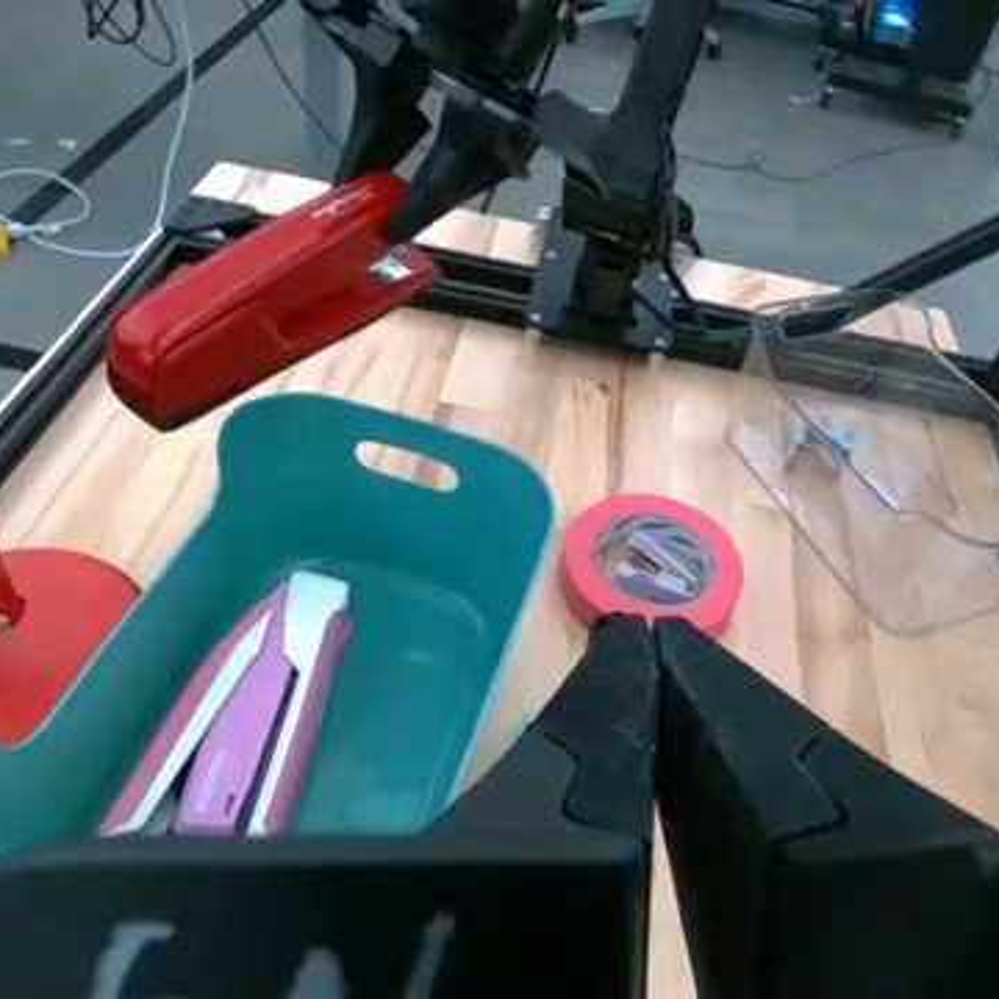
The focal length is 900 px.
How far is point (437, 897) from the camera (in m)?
0.04
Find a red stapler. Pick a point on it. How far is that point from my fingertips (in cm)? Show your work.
Where the fingertips would meet: pixel (657, 665), depth ≈ 11.0 cm
Red stapler: pixel (309, 278), depth ≈ 41.2 cm
Ahead = object depth − fingertip depth = 41.2 − 11.0 = 30.2 cm
Right of the fingertips ≈ -13.1 cm
Down from the fingertips ≈ -12.4 cm
Straight-line distance = √(ahead² + right² + down²) = √(30.2² + (-13.1)² + (-12.4)²) = 35.2 cm
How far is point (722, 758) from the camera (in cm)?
7.1
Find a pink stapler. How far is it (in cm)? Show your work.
Pixel: (212, 786)
Edges: (187, 685), (307, 760)
Size in the image = √((307 − 187)² + (760 − 685)²) = 142 px
True size ≈ 7.2 cm
Depth = focal length × true size ÷ size in the image = 900 × 7.2 ÷ 142 = 45.6 cm
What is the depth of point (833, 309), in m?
0.72
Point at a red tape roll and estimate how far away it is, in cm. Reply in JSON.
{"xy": [617, 528], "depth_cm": 60.1}
